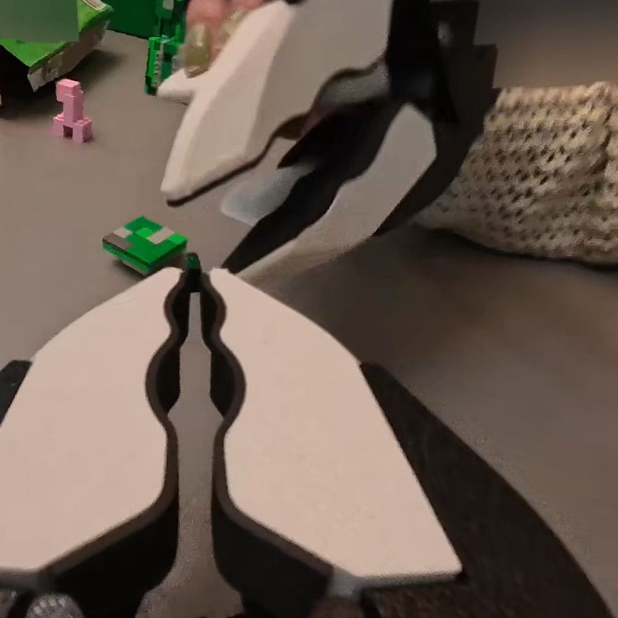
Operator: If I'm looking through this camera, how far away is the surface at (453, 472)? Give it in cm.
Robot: approx. 8.2 cm
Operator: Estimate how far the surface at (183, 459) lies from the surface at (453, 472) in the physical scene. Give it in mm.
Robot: approx. 136 mm
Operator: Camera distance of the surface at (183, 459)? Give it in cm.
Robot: approx. 19.6 cm
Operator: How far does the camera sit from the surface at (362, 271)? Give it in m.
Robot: approx. 0.337 m
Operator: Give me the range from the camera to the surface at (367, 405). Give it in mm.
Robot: approx. 91 mm
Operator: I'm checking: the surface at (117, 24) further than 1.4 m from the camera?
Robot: no
